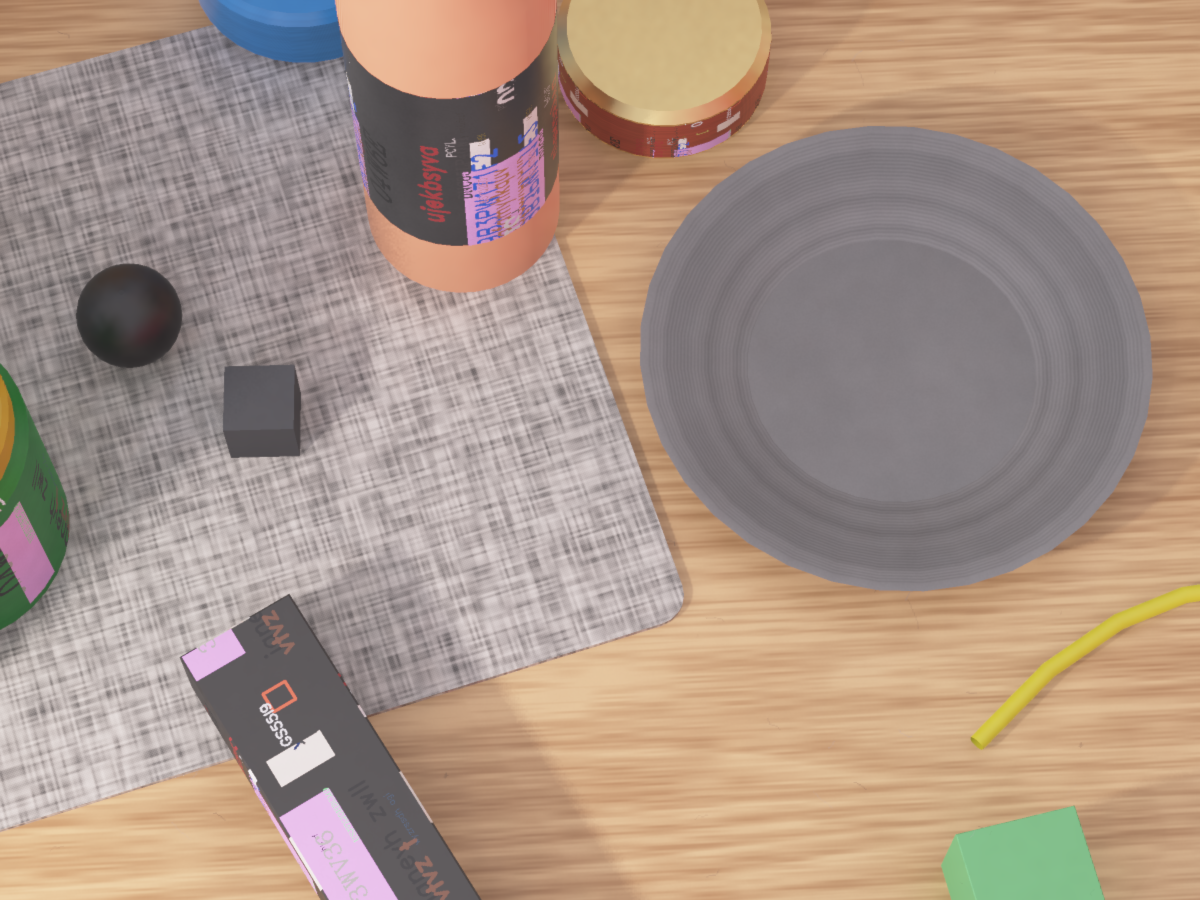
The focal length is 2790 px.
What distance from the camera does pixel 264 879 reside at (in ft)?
3.286

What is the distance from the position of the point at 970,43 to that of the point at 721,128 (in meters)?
0.116

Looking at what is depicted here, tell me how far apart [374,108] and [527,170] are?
7.1 cm

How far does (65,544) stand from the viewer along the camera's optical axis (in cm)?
103.9

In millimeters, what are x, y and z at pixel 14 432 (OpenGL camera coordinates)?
(-202, 6, -964)

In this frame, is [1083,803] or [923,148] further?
[923,148]

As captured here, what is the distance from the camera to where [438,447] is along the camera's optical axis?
41.90 inches

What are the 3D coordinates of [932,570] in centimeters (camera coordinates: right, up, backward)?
(12.3, -4.4, -103.0)

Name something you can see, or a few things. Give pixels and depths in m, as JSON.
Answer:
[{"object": "block", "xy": [262, 411], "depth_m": 1.041}, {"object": "plate", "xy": [896, 358], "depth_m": 1.079}]

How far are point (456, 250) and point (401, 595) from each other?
0.132 metres

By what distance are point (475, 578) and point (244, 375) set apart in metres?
0.115

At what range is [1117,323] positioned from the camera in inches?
42.14

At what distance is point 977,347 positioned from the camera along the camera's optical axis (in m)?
1.081

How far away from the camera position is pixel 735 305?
3.552 feet

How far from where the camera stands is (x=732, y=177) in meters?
1.090

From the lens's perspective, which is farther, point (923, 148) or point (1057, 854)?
point (923, 148)

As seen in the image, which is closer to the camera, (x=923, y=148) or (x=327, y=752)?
(x=327, y=752)

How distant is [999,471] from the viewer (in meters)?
1.059
